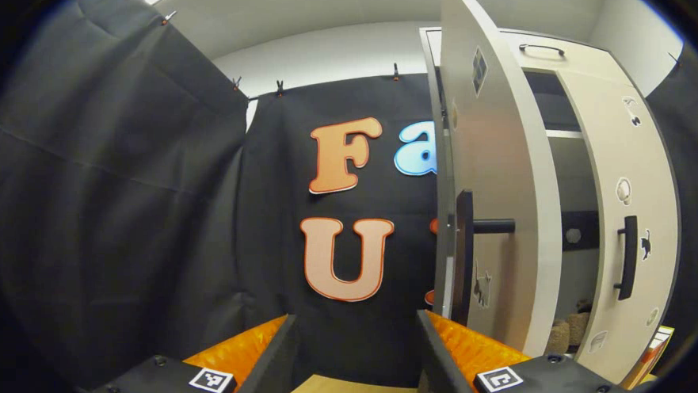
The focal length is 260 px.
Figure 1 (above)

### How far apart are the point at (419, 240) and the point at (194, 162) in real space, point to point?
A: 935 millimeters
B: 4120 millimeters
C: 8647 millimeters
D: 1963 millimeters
A

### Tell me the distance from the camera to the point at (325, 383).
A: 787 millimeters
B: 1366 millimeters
A

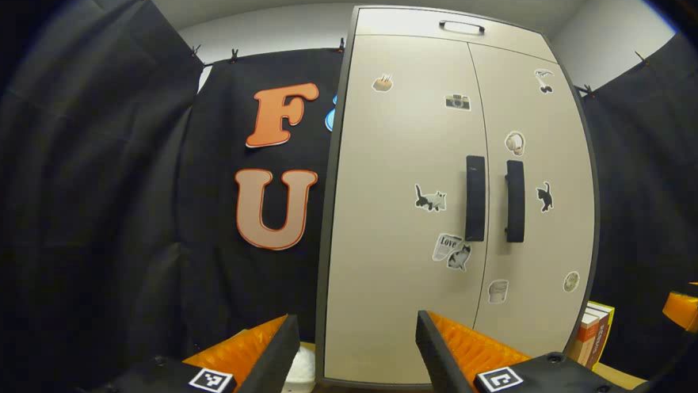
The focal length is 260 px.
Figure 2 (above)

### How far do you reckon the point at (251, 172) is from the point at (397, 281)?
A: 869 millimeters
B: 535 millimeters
A

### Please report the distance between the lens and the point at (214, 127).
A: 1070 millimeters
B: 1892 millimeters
A

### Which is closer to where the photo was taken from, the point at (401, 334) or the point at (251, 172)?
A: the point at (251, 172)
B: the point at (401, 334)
B

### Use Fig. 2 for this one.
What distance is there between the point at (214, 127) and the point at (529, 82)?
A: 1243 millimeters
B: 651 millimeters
A

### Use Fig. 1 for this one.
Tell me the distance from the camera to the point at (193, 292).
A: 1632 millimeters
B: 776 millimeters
B

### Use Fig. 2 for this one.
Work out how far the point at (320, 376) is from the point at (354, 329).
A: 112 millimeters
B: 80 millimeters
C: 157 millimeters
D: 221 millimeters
C

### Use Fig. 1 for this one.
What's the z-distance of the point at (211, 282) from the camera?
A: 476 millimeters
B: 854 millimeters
B

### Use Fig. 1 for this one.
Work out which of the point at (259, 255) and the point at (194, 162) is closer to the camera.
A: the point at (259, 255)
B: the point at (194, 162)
B

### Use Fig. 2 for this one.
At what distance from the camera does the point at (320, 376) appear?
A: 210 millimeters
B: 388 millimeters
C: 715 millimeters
B

